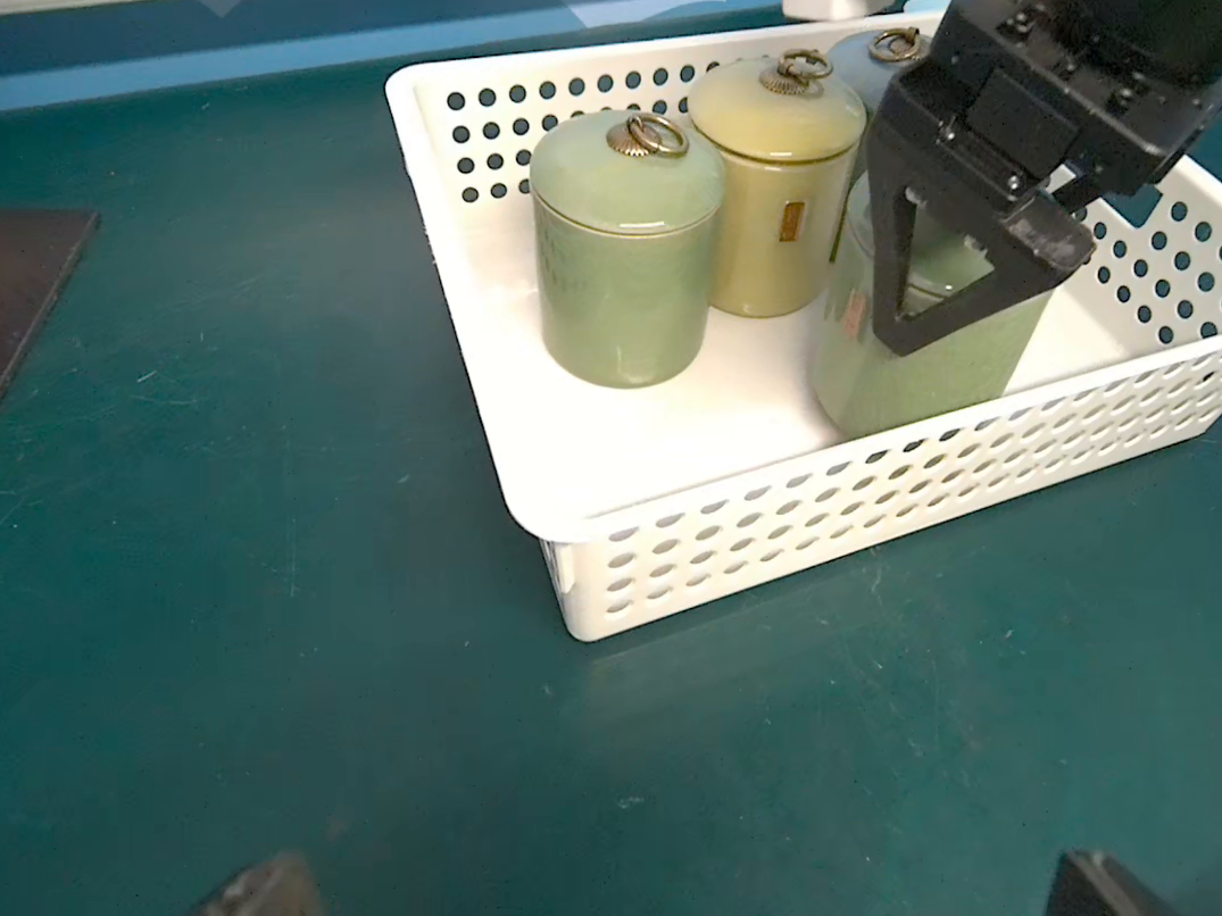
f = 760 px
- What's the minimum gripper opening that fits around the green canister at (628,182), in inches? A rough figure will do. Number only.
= 3
